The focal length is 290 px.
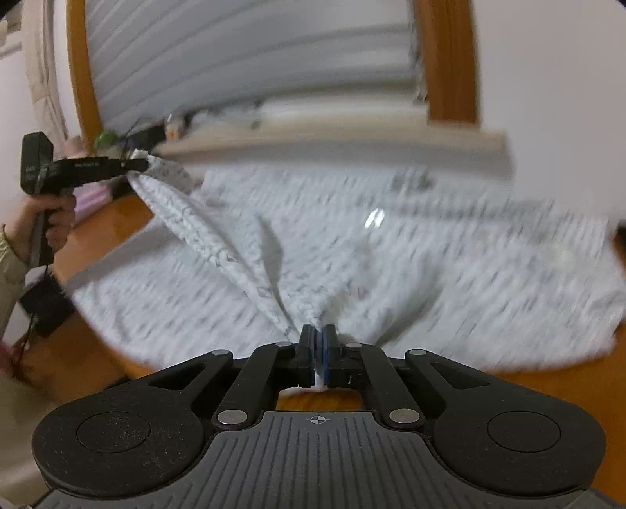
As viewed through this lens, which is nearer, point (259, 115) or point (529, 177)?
point (529, 177)

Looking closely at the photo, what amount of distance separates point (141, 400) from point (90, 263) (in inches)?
18.06

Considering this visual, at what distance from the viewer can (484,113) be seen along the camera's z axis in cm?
31.6

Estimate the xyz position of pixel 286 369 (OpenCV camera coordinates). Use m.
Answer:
(-0.011, 0.035, 0.092)

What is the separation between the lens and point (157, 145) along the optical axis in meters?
0.656

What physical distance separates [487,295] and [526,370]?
0.083 m

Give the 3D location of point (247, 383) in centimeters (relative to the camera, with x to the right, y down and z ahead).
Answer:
(-1.8, 3.1, 6.9)

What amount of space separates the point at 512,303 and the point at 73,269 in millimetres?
605

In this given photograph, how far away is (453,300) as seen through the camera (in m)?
0.230

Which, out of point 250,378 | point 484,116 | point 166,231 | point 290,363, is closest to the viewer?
point 250,378

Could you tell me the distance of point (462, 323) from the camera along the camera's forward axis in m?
0.209

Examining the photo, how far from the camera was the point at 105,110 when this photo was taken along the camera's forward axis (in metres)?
0.913

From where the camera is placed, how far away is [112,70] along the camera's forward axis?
2.476ft

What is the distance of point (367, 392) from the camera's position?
0.073 meters

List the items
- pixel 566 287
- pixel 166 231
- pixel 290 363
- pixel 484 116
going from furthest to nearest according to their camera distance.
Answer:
pixel 166 231
pixel 484 116
pixel 566 287
pixel 290 363

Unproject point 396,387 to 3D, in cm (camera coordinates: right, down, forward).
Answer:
(1.9, 3.1, 6.8)

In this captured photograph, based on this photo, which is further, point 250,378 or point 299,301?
point 299,301

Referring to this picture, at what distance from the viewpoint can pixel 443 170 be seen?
39.9cm

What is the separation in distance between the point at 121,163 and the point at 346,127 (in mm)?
323

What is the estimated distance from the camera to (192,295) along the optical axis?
270 millimetres

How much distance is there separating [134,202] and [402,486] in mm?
770

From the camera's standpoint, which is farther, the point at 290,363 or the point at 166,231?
the point at 166,231

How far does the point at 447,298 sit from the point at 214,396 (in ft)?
0.707
